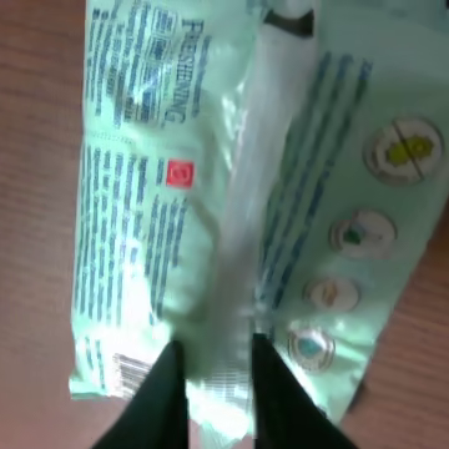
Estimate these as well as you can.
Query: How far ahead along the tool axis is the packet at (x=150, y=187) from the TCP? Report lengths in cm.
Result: The packet at (x=150, y=187): 0.6 centimeters.
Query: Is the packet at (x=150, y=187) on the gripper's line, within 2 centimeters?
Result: No
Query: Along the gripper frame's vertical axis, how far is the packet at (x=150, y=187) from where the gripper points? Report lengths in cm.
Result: Shift 4.3 centimeters up.
